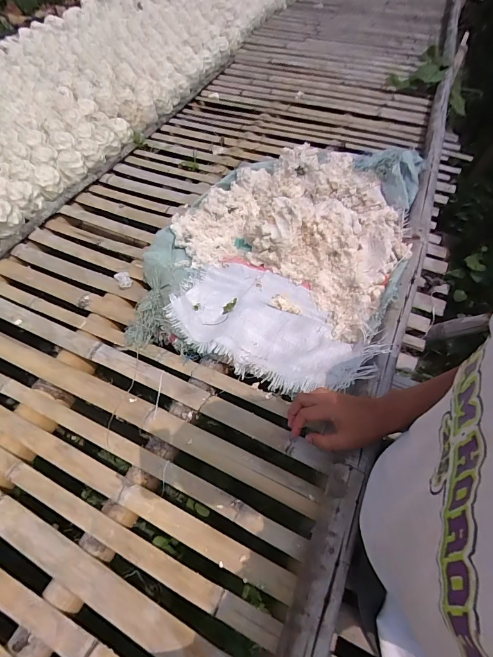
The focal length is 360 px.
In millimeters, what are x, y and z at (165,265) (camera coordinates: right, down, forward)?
(-193, -151, 862)

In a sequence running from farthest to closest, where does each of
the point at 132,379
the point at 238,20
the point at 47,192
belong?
the point at 238,20 → the point at 47,192 → the point at 132,379

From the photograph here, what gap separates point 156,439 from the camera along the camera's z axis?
0.640 meters

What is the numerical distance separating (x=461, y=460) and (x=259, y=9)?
272.4 centimetres

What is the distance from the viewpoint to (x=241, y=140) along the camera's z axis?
1280 mm

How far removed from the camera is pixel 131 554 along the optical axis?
535mm

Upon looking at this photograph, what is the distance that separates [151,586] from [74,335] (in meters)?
0.493

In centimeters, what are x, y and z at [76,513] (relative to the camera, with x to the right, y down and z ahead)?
(-26.8, 29.3, 56.9)

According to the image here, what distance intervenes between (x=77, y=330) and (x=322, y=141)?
40.74 inches

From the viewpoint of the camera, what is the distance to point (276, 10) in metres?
2.212

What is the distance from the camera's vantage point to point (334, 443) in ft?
1.705

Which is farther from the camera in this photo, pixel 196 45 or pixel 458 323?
pixel 196 45

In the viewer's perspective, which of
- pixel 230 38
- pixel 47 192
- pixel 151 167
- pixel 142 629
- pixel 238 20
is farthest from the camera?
pixel 238 20

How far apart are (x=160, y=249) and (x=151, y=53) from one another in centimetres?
124.8

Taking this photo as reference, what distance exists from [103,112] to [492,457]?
1474mm

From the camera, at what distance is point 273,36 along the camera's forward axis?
200.2 centimetres

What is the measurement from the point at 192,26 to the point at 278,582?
2.294 m

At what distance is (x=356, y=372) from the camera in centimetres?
61.5

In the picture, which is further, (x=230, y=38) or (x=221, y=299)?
(x=230, y=38)

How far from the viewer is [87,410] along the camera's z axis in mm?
713

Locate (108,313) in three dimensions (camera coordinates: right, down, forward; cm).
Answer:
(-31.3, -3.4, 81.9)

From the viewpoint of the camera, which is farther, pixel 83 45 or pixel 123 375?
pixel 83 45

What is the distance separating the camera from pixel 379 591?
434 mm
